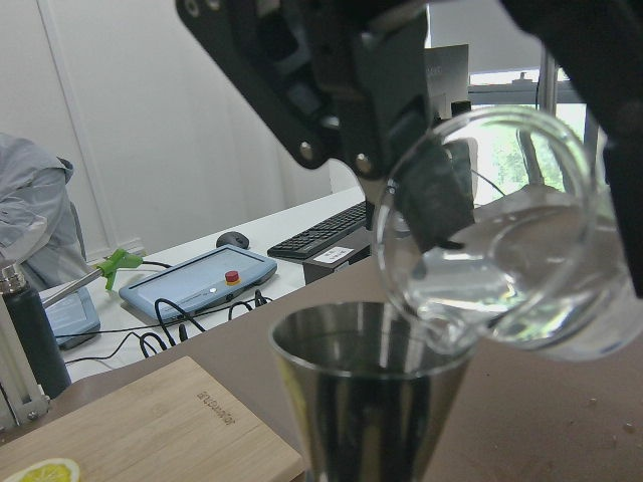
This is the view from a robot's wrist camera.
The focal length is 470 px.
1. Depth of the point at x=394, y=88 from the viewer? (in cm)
The camera is 12.4 centimetres from the point at x=394, y=88.
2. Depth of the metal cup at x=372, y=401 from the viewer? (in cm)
The camera is 8.8 centimetres from the metal cup at x=372, y=401.
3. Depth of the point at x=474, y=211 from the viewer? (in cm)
The camera is 12.6 centimetres from the point at x=474, y=211.
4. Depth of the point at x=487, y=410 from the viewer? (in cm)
The camera is 46.9 centimetres from the point at x=487, y=410.
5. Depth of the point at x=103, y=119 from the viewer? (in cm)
The camera is 231.2 centimetres from the point at x=103, y=119.
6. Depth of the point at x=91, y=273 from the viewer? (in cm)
The camera is 101.7 centimetres from the point at x=91, y=273.
